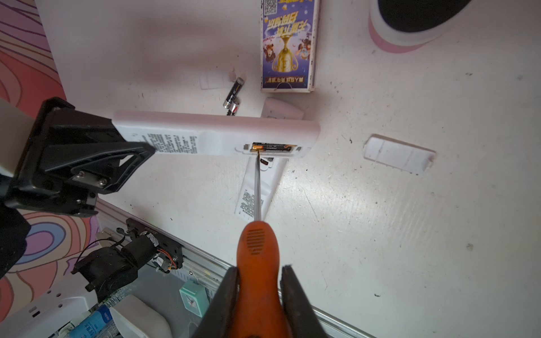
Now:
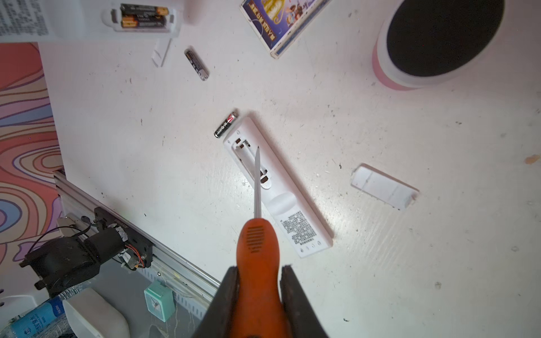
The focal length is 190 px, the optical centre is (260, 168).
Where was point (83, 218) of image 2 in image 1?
[117, 230]
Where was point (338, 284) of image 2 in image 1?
[364, 260]
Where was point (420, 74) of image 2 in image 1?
[420, 29]
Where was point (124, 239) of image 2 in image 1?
[156, 244]
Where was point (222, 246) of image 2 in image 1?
hidden
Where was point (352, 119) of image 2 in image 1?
[357, 91]
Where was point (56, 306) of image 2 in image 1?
[104, 314]
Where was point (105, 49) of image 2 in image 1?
[117, 71]
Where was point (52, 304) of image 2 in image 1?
[101, 312]
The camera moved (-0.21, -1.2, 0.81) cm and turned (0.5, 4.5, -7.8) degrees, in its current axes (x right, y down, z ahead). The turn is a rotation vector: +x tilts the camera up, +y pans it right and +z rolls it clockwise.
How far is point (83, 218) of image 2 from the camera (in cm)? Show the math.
Same point in image 1: (117, 230)
Lens distortion: small
Without the rotation = (117, 230) rotated by (-0.5, -4.5, 7.8) degrees = (84, 214)
Parallax in y = 214 − 218 = -4 px, too small to triangulate
Depth by eye ≈ 46.3 cm
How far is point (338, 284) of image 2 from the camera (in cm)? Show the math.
Same point in image 1: (364, 260)
Lens distortion: small, but non-square pixels can throw off triangulation
Depth by eye ≈ 25.3 cm
